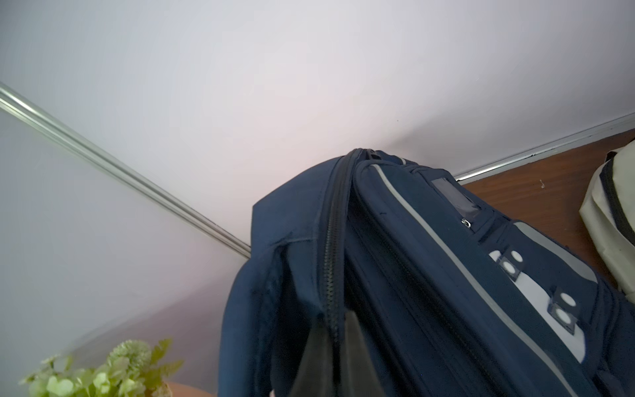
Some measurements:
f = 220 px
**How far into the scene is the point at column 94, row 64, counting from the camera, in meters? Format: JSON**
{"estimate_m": 0.360}

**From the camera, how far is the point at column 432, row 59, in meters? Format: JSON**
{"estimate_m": 0.337}

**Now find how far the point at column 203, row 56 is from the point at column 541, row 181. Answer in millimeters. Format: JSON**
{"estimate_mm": 654}

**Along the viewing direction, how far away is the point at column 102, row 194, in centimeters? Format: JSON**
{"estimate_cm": 49.0}

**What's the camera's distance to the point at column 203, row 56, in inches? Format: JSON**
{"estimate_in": 13.6}

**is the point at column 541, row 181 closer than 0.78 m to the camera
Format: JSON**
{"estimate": true}

